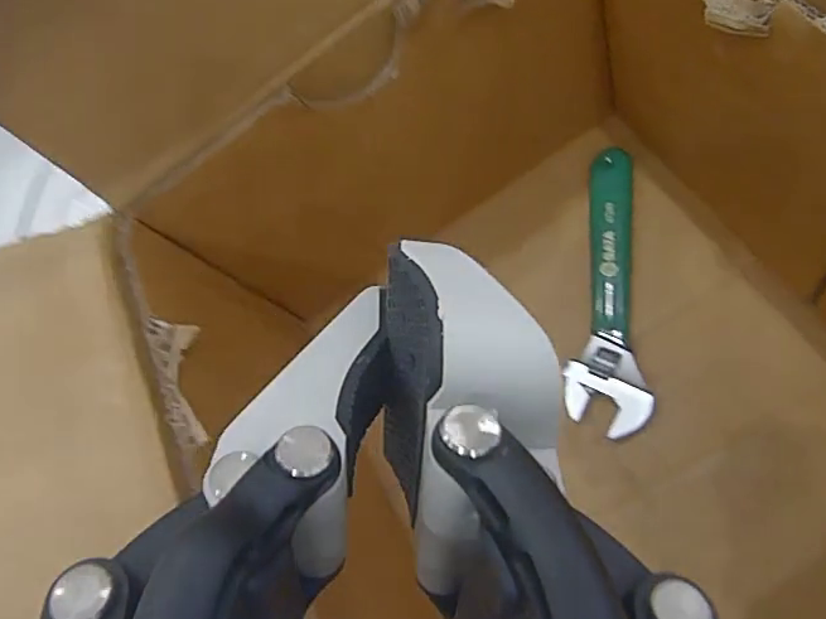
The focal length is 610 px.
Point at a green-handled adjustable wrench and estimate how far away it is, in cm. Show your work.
Pixel: (604, 368)
Endpoints: (588, 179), (613, 437)
Span in pixels = sqrt((613 - 588)^2 + (437 - 179)^2) = 259 px
Real span ≈ 13.7 cm
Depth = focal length * real span / span in pixels = 610 * 13.7 / 259 = 32.3 cm
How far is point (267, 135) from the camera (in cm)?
25.1
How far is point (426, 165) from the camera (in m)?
0.30
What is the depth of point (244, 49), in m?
0.23
